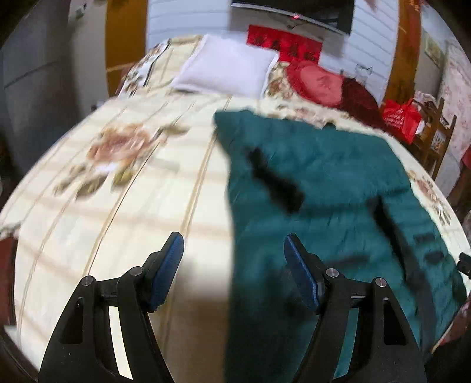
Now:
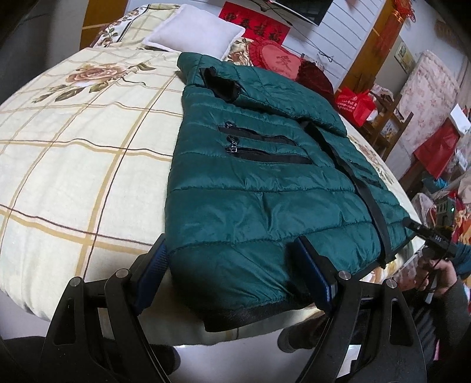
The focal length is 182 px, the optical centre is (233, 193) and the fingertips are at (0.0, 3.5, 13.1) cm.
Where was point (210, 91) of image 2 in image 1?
[264, 191]
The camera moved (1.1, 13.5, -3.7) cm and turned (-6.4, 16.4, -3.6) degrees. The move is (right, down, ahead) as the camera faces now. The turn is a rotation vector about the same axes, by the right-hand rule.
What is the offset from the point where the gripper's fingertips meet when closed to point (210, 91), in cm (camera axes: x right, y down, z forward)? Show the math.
In image 1: (264, 191)
Lens distortion: too large to triangulate
Estimated depth ≈ 25.9 cm
Right of the camera ≈ -3.7 cm
Down from the camera ≈ -16.4 cm
Offset = (right, down, depth) - fingertips = (-3.7, -16.4, 25.9) - (0.0, 3.5, 13.1) = (-3.7, -19.9, 12.8) cm
Between the fingers? no
